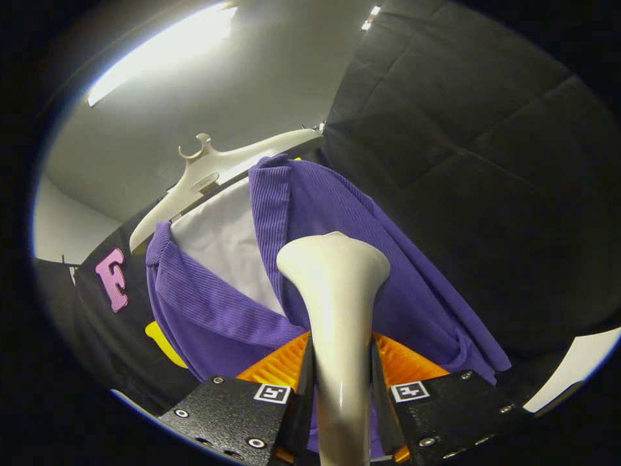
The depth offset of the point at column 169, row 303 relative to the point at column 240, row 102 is -153 centimeters.
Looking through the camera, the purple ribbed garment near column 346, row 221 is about 23 centimeters away.
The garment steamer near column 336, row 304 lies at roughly 11 centimeters from the camera.
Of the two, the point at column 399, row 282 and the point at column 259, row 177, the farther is the point at column 259, row 177.
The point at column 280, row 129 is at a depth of 239 centimeters.
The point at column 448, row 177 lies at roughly 56 centimeters from the camera.
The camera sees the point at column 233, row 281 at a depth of 23 centimeters.
